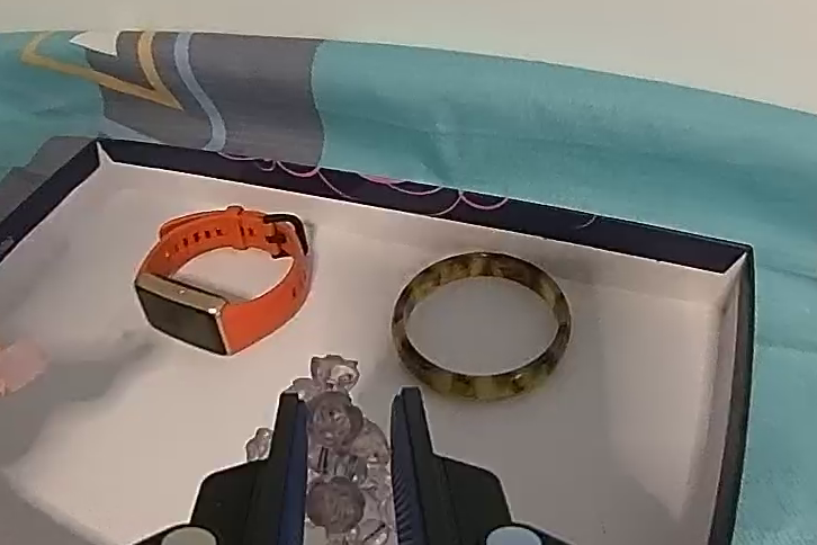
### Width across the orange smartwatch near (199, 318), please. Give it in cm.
6.5 centimeters.

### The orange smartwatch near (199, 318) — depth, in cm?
23.6 centimeters.

